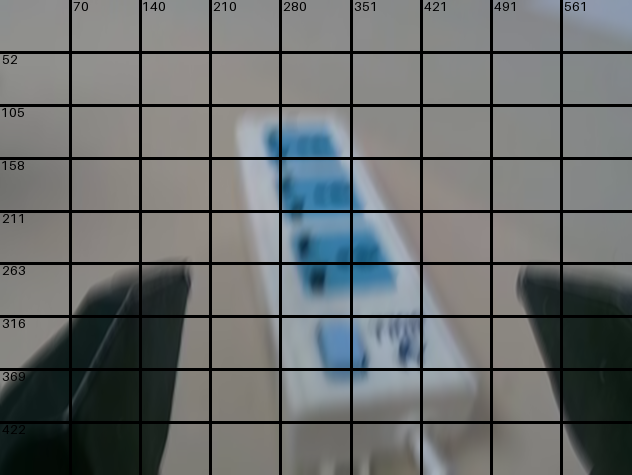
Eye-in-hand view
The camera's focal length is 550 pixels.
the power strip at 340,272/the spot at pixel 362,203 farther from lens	The spot at pixel 362,203.
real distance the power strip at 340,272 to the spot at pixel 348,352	3.7 centimeters.
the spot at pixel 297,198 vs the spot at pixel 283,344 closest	The spot at pixel 283,344.
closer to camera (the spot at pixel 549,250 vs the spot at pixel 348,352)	The spot at pixel 348,352.
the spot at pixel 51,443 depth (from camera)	5.8 centimeters.
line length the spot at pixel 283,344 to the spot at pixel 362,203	8.2 centimeters.
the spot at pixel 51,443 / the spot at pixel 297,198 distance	17.0 centimeters.
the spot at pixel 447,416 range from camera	16.4 centimeters.
